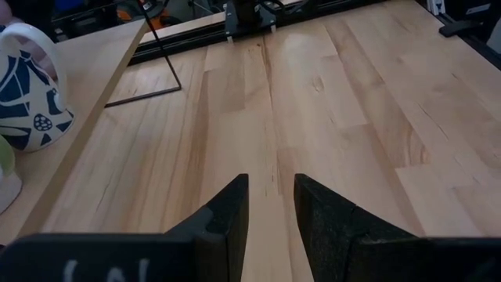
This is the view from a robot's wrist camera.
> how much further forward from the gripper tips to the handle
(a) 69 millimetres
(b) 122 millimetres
(b)
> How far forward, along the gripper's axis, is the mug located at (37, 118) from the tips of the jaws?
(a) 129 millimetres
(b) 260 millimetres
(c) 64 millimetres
(a)
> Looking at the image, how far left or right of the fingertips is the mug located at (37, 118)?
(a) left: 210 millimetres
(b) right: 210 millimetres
(a)
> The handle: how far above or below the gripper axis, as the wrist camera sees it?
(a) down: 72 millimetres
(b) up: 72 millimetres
(b)
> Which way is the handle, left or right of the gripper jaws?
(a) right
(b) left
(b)
